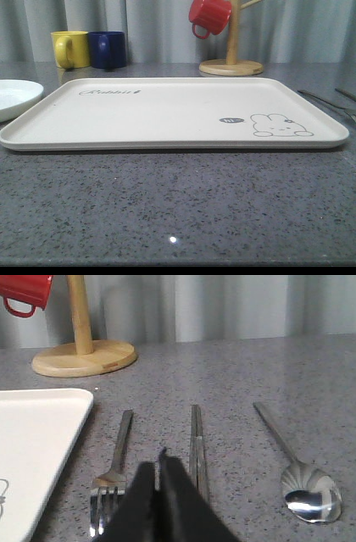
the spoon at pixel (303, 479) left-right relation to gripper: right
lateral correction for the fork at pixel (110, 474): 1.3 inches to the left
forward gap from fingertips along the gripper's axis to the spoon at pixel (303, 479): 6.0 inches
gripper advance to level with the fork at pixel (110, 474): 6.1 inches
